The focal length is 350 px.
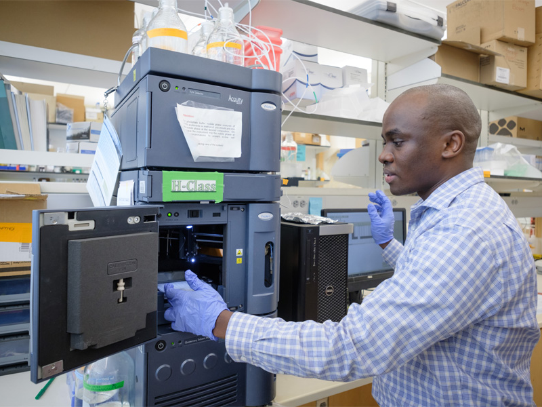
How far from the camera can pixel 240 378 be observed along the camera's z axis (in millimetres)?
794

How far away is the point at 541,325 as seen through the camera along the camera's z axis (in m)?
1.49

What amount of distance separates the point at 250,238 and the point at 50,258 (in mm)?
387

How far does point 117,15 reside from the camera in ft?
4.98

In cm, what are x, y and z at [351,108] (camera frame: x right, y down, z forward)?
(35, -41, 151)

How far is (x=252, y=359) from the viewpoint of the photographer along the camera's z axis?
2.23 ft

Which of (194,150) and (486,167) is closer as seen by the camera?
(194,150)

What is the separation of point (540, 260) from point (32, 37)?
324 centimetres

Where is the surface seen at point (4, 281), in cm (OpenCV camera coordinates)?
(-77, 22, 98)

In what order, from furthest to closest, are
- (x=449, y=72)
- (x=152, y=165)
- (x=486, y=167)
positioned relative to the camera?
(x=486, y=167) > (x=449, y=72) > (x=152, y=165)

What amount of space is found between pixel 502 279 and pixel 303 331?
40 centimetres

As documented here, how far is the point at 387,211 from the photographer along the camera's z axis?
4.62ft

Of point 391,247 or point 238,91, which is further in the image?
point 391,247

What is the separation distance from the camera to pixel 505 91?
6.53 feet

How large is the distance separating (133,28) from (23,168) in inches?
103

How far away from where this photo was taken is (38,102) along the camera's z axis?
4.37 feet

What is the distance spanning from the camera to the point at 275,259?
0.81 m

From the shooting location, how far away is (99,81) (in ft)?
5.18

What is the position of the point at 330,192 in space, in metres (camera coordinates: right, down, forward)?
(0.29, -0.05, 1.71)

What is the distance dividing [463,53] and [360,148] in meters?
0.67

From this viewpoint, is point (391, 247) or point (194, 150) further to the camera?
point (391, 247)

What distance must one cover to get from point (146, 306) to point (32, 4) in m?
1.42

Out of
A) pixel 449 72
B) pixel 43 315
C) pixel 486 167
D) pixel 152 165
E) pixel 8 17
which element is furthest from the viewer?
pixel 486 167
